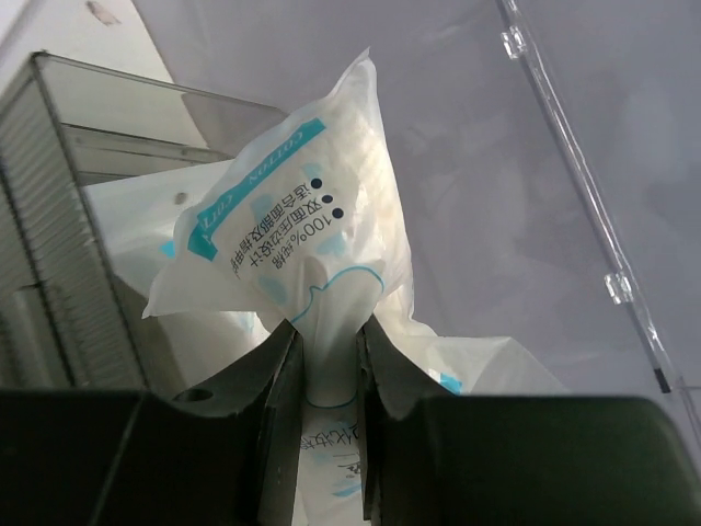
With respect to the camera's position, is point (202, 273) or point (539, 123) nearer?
point (202, 273)

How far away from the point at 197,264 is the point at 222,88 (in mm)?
377

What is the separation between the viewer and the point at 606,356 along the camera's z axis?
9.98 inches

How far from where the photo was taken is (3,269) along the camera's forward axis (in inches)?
8.36

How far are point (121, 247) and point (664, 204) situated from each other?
0.283 meters

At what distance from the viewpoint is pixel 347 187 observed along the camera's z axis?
123 mm

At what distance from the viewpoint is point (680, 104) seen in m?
0.237

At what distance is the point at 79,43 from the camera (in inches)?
15.21

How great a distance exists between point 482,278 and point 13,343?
0.265 metres

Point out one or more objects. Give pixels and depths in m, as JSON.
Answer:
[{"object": "white blue-printed packet", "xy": [290, 219], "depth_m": 0.121}]

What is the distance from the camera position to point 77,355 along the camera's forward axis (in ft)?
0.640

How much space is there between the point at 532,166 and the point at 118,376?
0.816ft

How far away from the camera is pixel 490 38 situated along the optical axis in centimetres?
27.1

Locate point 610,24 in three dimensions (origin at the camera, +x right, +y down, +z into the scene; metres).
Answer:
(0.150, -0.141, 0.245)

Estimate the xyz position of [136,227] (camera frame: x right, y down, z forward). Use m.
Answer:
(-0.094, -0.019, 0.188)

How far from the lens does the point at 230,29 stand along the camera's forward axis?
1.414 feet

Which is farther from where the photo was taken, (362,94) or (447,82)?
(447,82)

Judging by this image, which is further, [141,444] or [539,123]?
[539,123]
